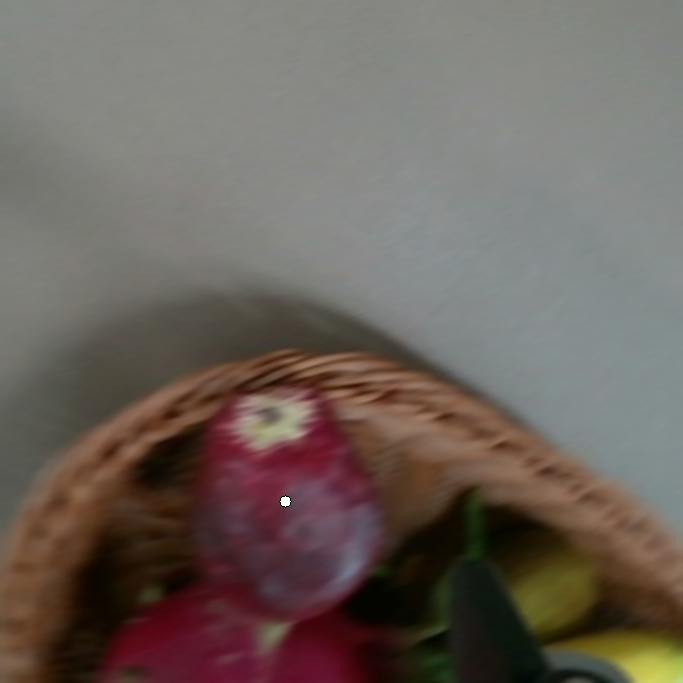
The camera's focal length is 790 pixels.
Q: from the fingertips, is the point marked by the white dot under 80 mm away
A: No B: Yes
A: A
